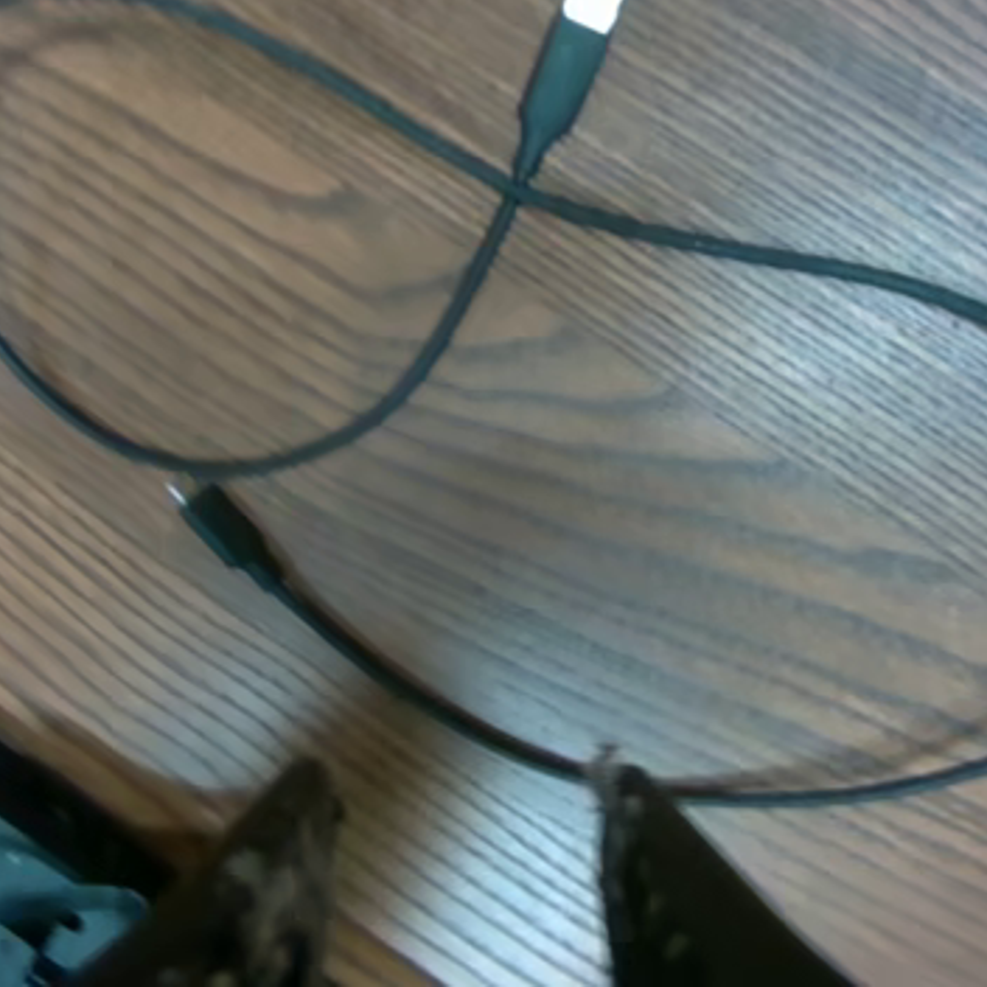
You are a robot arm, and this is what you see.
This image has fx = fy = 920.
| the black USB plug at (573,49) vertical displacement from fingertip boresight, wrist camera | Up 7 centimetres |
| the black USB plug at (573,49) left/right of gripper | Right |
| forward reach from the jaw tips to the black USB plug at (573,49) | 18 centimetres |
